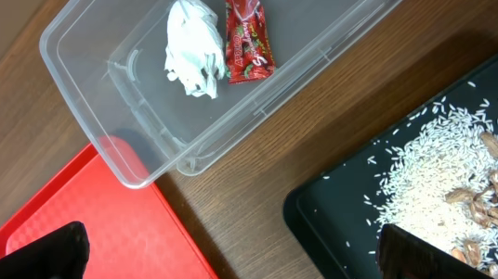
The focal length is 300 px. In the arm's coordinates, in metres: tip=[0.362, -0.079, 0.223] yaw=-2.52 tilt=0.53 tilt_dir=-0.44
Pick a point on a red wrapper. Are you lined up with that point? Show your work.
Red wrapper: pixel (250, 61)
Spot straight below the gripper: (295, 167)
Error right in the image ≈ -0.043 m
Error up in the image ≈ 0.110 m
Image right, in the arm's axes = (cos(yaw), sin(yaw)) = (cos(-2.52), sin(-2.52)) = (-0.813, -0.582)
Image up, in the arm's axes = (-sin(yaw), cos(yaw)) = (0.582, -0.813)
Move = error right × image right + error up × image up = -0.043 × (-0.813, -0.582) + 0.110 × (0.582, -0.813) = (0.099, -0.064) m
New position = tip + move = (0.362, -0.079) + (0.099, -0.064) = (0.461, -0.143) m
Length of the move = √(0.099² + (-0.064)²) = 0.118 m
Lined up (within 0.02 m)? 0.118 ≥ 0.02, so no
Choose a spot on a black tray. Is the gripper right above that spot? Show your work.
Black tray: pixel (326, 212)
Spot straight below the gripper: (295, 167)
Error right in the image ≈ 0.031 m
Error up in the image ≈ -0.046 m
Image right, in the arm's axes = (cos(yaw), sin(yaw)) = (cos(-2.52), sin(-2.52)) = (-0.813, -0.582)
Image up, in the arm's axes = (-sin(yaw), cos(yaw)) = (0.582, -0.813)
Move = error right × image right + error up × image up = 0.031 × (-0.813, -0.582) + (-0.046) × (0.582, -0.813) = (-0.052, 0.019) m
New position = tip + move = (0.362, -0.079) + (-0.052, 0.019) = (0.310, -0.060) m
Length of the move = √((-0.052)² + 0.019²) = 0.055 m
Lined up (within 0.02 m)? 0.055 ≥ 0.02, so no
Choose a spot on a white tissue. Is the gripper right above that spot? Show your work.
White tissue: pixel (194, 41)
Spot straight below the gripper: (295, 167)
Error right in the image ≈ -0.101 m
Error up in the image ≈ 0.132 m
Image right, in the arm's axes = (cos(yaw), sin(yaw)) = (cos(-2.52), sin(-2.52)) = (-0.813, -0.582)
Image up, in the arm's axes = (-sin(yaw), cos(yaw)) = (0.582, -0.813)
Move = error right × image right + error up × image up = -0.101 × (-0.813, -0.582) + 0.132 × (0.582, -0.813) = (0.159, -0.049) m
New position = tip + move = (0.362, -0.079) + (0.159, -0.049) = (0.521, -0.128) m
Length of the move = √(0.159² + (-0.049)²) = 0.166 m
Lined up (within 0.02 m)? 0.166 ≥ 0.02, so no
